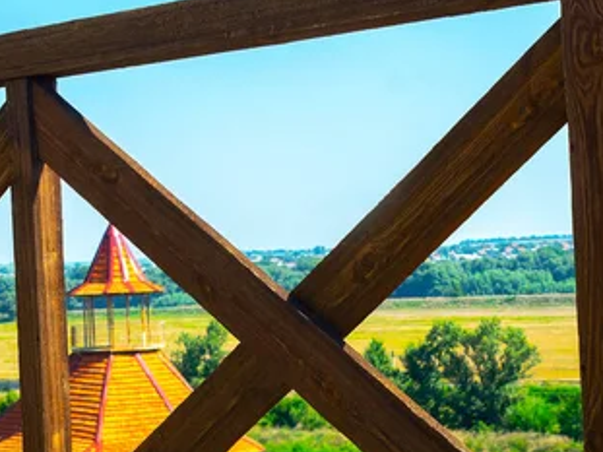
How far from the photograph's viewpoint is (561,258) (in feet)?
155

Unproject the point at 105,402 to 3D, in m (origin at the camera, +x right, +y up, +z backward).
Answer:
(-3.72, -3.36, -24.94)

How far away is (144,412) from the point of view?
2478 centimetres

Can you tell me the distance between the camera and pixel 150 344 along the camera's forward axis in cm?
2645

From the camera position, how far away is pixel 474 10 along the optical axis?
9.73 feet

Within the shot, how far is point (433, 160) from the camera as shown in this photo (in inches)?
116

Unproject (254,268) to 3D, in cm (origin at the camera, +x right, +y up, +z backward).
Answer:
(-11, -10, -324)

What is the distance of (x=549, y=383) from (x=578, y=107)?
188 feet

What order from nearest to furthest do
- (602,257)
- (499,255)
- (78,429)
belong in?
(602,257)
(78,429)
(499,255)

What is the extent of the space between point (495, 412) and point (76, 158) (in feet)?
164

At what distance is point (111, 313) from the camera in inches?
1032

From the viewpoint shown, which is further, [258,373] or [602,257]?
[258,373]

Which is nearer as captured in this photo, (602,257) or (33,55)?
(602,257)

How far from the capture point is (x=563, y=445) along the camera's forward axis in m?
50.2

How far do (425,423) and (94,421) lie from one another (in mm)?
21531

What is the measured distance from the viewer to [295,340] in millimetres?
3147

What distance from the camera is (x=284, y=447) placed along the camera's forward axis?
5778cm

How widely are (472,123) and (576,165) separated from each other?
0.84 feet

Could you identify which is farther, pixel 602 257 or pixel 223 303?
pixel 223 303

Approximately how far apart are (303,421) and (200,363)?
23.0 ft

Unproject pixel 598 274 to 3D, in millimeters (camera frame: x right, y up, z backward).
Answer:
(599, -99, -2736)

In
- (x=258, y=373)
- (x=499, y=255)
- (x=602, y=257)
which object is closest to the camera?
(x=602, y=257)

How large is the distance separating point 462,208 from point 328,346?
456mm
